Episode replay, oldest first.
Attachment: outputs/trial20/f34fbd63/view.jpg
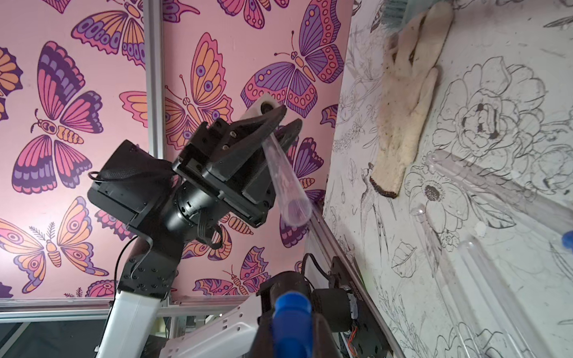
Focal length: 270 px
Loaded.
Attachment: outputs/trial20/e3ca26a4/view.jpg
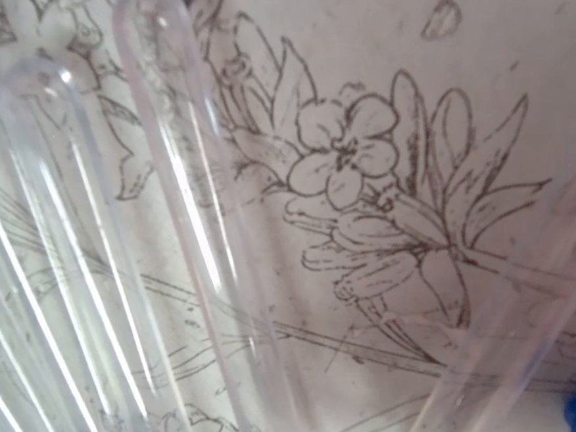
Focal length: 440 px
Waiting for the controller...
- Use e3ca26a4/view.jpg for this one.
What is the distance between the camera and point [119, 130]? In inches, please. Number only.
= 3.7
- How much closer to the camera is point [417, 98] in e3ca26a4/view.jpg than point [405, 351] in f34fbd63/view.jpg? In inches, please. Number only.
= 9.6
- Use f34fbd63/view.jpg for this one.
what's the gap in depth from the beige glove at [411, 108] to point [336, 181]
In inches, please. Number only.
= 10.5
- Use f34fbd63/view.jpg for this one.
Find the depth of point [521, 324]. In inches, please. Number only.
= 7.8
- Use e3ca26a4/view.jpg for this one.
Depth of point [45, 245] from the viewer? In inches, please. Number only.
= 4.1
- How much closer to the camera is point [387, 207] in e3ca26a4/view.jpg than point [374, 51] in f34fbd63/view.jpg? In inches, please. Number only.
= 13.6
